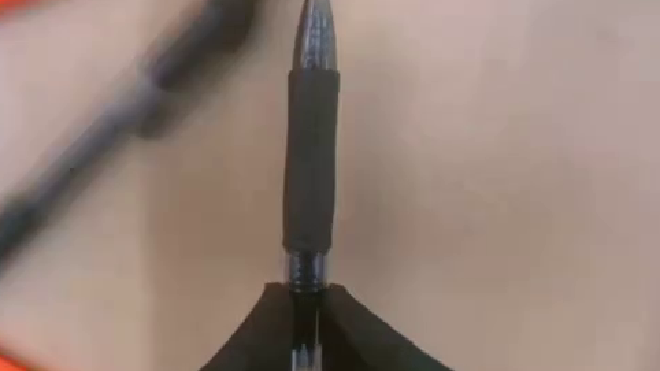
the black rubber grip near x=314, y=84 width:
0.010 metres
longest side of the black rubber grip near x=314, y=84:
0.038 metres
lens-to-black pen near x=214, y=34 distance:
0.104 metres
